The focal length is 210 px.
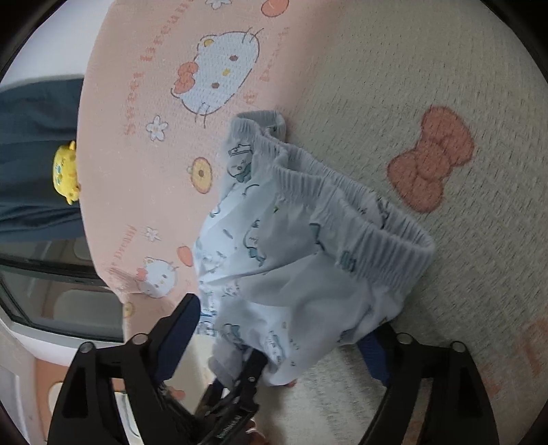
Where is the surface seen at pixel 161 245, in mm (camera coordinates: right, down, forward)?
(-291, 28, 489)

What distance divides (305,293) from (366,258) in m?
0.036

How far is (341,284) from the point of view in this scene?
0.099 meters

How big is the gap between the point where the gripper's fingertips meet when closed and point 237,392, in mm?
100

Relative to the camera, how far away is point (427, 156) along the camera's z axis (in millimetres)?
66

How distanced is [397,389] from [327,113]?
0.148m

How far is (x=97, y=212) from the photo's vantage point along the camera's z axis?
1.401ft

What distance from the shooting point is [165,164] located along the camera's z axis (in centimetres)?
34.8

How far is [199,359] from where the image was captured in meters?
0.502

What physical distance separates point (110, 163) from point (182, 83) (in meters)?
0.258

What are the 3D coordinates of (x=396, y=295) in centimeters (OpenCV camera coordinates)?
(5.7, 2.8, 8.5)

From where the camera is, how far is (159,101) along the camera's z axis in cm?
28.2

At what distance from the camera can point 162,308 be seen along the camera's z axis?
563mm

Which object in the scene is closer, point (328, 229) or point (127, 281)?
point (328, 229)

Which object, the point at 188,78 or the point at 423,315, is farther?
the point at 188,78

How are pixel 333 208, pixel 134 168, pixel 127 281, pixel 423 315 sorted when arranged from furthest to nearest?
pixel 127 281, pixel 134 168, pixel 333 208, pixel 423 315

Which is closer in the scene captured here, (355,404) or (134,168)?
(355,404)

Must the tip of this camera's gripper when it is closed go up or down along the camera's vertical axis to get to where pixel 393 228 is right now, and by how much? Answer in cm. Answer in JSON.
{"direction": "up", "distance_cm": 4.0}

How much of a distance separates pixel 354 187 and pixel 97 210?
61.6cm

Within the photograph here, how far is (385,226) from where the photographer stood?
0.087m

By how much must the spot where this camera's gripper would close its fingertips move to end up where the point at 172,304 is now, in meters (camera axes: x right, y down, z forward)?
(-0.323, 0.183, 0.459)

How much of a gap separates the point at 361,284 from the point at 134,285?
68.5cm

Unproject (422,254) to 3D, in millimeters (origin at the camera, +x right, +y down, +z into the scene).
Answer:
(58, 8, 68)

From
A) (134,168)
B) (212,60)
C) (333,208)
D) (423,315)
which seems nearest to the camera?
(423,315)

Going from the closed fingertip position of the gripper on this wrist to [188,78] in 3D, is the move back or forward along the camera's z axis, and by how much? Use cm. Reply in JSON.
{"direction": "forward", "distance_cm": 12.7}

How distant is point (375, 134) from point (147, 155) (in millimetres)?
410

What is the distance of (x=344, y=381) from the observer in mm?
111
